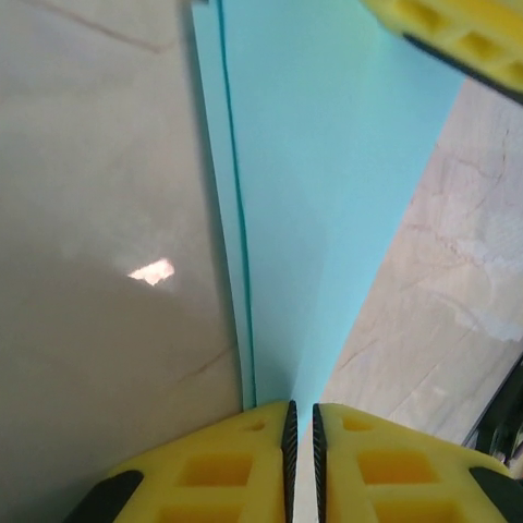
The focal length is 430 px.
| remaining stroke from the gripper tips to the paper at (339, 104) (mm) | 19 |
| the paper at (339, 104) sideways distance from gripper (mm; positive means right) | 7 |
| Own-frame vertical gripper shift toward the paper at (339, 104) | up |
